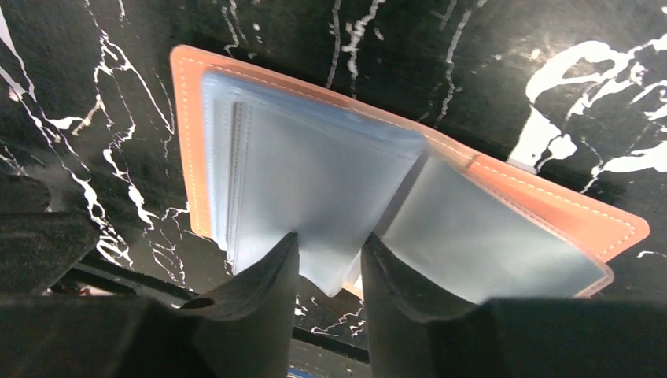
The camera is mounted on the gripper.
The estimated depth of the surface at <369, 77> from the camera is 10.4 cm.
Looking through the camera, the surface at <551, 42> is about 8.6 cm away.
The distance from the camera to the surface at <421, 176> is 11.7 cm.
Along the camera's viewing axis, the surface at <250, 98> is 10.6 cm out.
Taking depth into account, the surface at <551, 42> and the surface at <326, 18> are 5.9 cm apart.
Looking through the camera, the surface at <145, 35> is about 11.4 cm away.
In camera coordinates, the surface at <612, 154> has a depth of 10.1 cm.
